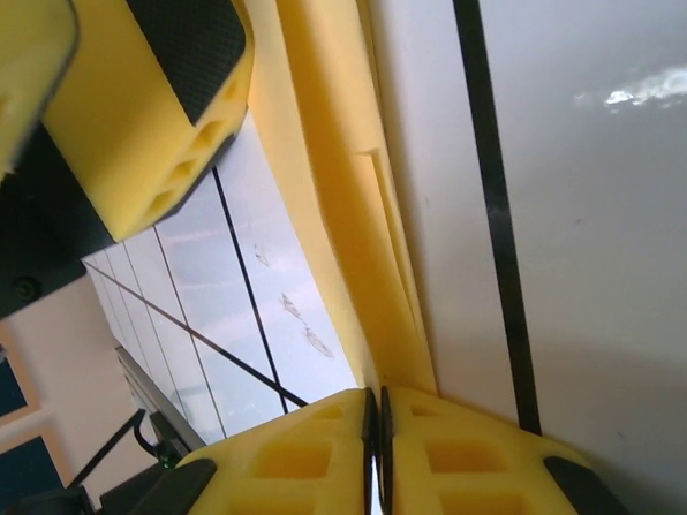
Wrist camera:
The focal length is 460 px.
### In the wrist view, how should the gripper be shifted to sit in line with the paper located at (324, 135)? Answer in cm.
1.0 to the left; 5.3 up

